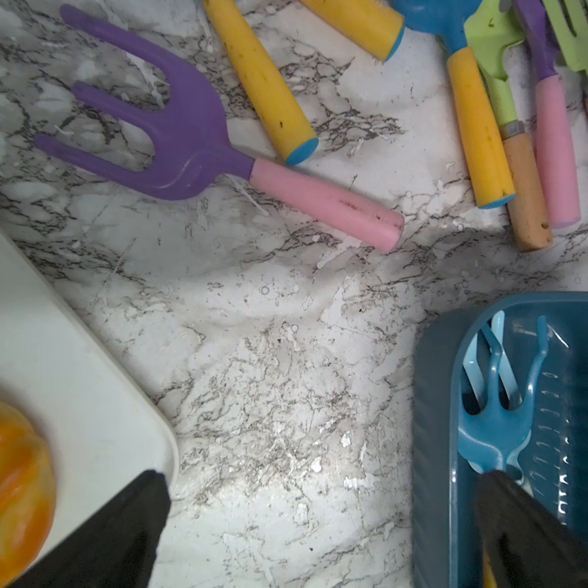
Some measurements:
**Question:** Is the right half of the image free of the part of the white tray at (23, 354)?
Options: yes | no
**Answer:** yes

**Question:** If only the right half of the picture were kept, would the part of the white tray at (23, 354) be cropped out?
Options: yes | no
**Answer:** yes

